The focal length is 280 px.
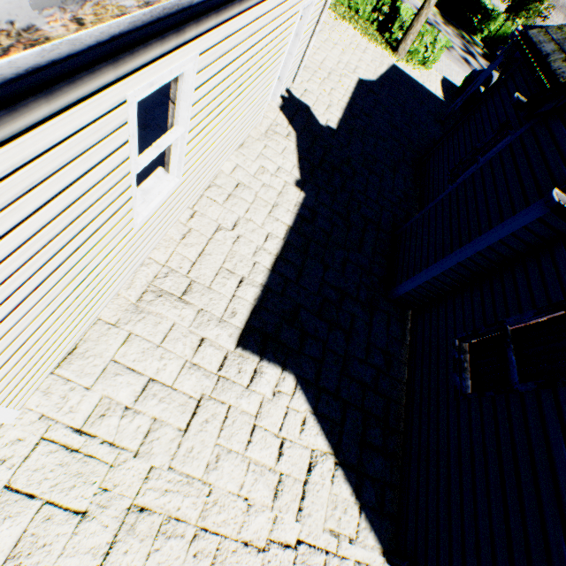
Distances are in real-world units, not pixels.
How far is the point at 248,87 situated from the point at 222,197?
1813 mm

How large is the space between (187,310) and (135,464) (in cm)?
188

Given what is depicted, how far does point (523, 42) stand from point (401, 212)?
15.7 ft

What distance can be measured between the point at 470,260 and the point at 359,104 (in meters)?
7.49

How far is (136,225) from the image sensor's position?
3.23m

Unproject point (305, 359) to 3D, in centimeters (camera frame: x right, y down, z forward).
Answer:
(36, 121, 447)

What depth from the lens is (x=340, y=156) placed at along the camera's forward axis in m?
7.59

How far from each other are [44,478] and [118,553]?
3.36 ft

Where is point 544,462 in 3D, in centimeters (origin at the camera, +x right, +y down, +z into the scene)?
(260, 178, 282)

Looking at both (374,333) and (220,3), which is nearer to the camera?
(220,3)

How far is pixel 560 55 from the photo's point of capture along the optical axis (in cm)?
559

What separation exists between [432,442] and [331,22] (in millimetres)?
15612

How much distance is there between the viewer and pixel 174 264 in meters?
4.31

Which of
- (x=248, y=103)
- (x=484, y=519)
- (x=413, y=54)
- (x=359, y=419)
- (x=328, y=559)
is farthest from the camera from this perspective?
(x=413, y=54)

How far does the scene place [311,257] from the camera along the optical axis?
18.1ft

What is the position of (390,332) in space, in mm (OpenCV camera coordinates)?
(2068, 944, 5445)

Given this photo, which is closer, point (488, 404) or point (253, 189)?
point (488, 404)

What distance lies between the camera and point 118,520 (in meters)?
2.85

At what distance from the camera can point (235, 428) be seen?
3.64 metres

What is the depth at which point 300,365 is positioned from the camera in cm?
439

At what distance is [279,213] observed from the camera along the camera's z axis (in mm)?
5691

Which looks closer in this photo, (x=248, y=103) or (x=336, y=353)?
(x=336, y=353)

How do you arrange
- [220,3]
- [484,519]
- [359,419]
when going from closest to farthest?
[220,3]
[484,519]
[359,419]
